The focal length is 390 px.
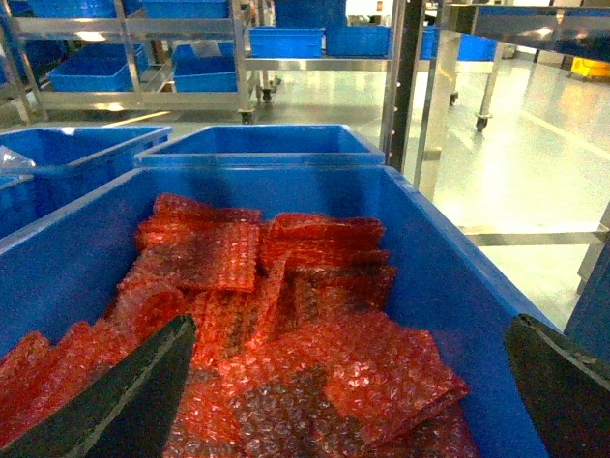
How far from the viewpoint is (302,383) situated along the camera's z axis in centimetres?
24.7

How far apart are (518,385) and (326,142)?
0.912 m

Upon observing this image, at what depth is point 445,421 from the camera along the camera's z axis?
0.764ft

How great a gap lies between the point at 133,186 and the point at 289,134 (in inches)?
21.17

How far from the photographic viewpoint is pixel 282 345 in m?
0.282

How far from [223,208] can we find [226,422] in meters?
0.307

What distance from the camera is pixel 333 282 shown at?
421 mm

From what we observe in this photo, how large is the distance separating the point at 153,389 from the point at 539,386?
0.275ft

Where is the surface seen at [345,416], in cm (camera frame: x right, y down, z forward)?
(2.4, 11.1, 22.5)

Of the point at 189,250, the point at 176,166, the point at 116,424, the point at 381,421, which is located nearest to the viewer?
the point at 116,424

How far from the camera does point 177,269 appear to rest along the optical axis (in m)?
0.400

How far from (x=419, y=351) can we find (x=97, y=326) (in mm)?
236

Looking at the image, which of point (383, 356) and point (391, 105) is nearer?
point (383, 356)

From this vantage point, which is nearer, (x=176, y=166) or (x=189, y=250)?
(x=189, y=250)

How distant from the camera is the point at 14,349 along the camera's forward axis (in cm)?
26.6

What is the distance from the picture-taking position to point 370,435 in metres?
0.215

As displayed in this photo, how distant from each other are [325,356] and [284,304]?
0.383 feet

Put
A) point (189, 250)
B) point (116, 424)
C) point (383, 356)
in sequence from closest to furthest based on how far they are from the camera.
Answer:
point (116, 424), point (383, 356), point (189, 250)

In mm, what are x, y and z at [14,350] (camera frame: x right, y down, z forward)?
(-198, 83, 265)

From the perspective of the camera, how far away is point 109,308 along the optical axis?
391mm

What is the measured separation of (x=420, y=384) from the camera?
0.237 meters

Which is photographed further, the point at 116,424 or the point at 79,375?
the point at 79,375

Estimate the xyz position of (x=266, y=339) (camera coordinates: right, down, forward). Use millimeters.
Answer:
(-30, 85, 296)
